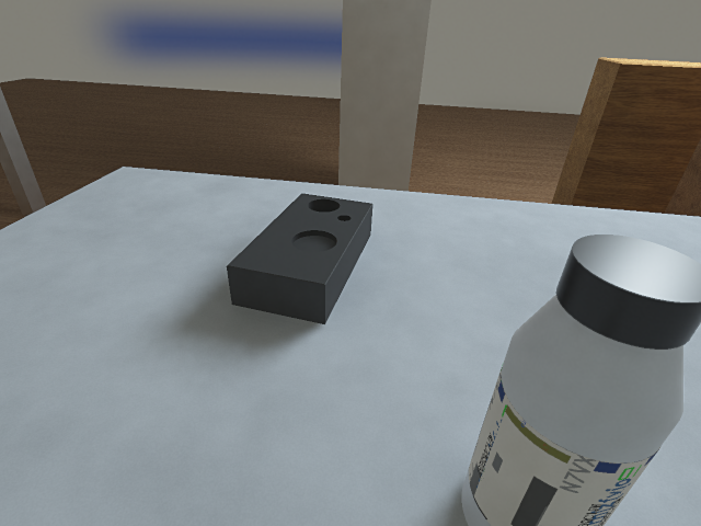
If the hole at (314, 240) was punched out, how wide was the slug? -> 3 cm.
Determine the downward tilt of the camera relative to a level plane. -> 32 deg.
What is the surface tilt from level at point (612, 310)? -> 90 deg.
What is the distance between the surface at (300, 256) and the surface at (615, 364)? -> 18 cm.
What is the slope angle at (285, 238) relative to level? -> 1 deg.
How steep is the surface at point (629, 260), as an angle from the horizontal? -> 0 deg.
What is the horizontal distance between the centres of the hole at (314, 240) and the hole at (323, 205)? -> 6 cm.
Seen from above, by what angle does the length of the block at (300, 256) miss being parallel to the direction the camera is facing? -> 14 deg.
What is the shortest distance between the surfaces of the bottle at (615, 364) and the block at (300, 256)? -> 11 cm.
